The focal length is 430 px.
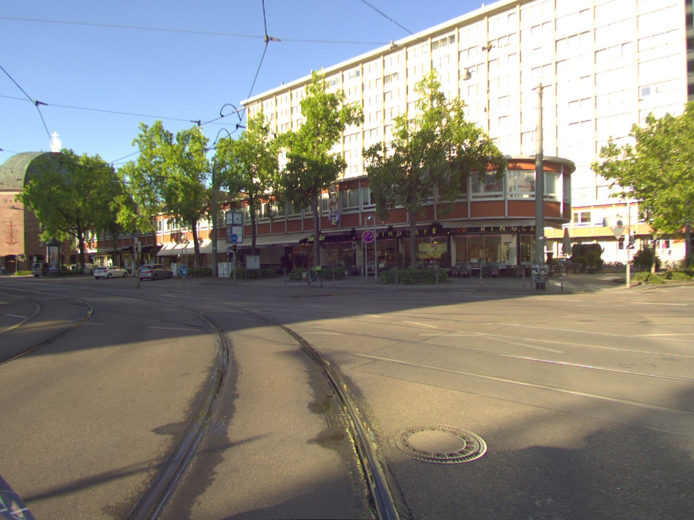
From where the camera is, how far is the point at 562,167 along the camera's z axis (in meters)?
31.0

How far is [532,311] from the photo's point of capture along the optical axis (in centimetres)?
1270

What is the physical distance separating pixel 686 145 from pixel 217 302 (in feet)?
91.5

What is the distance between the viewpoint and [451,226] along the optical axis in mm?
30782

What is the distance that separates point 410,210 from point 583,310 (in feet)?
51.8

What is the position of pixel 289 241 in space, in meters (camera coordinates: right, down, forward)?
(-5.15, -1.61, 38.50)

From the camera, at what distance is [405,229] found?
107ft

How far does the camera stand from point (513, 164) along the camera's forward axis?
1154 inches

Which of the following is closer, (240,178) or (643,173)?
(643,173)

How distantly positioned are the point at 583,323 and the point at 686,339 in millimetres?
2252

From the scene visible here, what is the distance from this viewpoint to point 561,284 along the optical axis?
25.5 meters

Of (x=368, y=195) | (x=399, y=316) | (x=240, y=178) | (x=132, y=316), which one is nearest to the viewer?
(x=399, y=316)

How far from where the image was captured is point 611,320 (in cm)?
1050

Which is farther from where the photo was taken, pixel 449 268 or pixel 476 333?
pixel 449 268

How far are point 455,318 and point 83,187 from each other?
2541 inches

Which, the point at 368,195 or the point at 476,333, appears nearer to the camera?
the point at 476,333

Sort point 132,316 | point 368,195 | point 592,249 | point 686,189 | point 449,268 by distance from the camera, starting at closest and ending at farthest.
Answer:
point 132,316, point 686,189, point 449,268, point 368,195, point 592,249

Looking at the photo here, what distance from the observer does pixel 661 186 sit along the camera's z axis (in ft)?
91.9

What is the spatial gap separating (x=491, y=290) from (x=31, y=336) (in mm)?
19288

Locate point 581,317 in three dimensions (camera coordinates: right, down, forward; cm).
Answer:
(571, 138, 1085)

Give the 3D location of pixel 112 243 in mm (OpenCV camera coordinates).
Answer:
(-31563, -2166, 56691)

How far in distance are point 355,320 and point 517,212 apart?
21.7m

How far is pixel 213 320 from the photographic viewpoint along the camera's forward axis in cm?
1177
